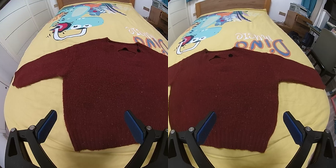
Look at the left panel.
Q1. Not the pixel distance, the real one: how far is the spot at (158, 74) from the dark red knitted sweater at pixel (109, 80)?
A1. about 25.6 centimetres

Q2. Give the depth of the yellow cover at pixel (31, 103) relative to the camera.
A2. about 28.6 centimetres

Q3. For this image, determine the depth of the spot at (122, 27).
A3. about 45.1 centimetres

